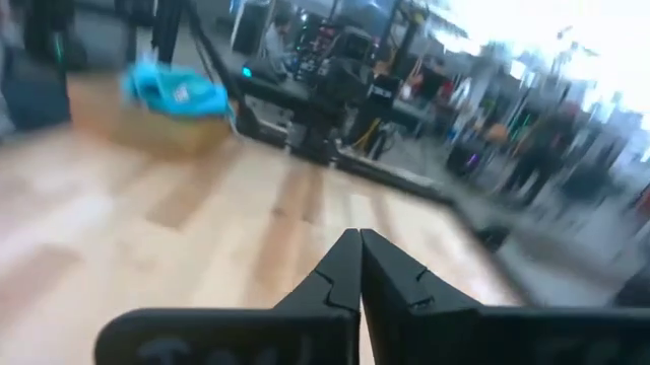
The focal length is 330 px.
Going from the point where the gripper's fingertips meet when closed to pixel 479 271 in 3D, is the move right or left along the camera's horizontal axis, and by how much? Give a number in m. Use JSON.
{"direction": "right", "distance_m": 0.247}

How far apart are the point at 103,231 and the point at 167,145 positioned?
19.3 centimetres

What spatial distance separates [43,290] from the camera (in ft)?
0.803

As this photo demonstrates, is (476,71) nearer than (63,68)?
No

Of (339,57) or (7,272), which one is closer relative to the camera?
(7,272)

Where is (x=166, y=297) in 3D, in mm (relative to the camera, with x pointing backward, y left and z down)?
(-279, 136, 97)

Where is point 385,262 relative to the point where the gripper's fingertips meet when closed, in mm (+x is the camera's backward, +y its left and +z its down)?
(30, -4, 0)

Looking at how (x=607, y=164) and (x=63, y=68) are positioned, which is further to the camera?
(x=607, y=164)

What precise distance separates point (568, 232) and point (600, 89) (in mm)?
1951

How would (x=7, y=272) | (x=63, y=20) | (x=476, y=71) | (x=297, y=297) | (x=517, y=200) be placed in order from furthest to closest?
(x=517, y=200)
(x=476, y=71)
(x=63, y=20)
(x=7, y=272)
(x=297, y=297)

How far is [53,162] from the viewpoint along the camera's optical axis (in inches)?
15.27

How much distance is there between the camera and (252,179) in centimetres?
54.6

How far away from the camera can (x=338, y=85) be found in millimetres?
598

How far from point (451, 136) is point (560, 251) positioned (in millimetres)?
1959

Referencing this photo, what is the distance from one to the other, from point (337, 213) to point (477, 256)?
278 mm

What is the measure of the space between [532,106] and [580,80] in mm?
574

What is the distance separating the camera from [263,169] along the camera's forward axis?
23.66 inches

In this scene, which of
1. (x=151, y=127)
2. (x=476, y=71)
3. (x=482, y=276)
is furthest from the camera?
(x=476, y=71)

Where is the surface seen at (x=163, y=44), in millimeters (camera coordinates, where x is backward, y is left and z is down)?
(-668, 334, -287)

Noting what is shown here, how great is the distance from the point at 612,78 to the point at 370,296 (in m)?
5.348

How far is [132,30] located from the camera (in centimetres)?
73.7

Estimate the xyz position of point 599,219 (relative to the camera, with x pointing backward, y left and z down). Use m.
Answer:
(-4.437, -3.721, 0.480)

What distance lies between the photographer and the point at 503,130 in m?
4.477

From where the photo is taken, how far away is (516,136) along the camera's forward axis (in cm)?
446.1

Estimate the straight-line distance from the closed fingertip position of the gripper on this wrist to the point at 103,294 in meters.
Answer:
0.250

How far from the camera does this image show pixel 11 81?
1.149 metres

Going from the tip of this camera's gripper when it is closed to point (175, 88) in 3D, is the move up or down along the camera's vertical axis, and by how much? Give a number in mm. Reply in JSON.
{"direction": "up", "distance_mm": 160}
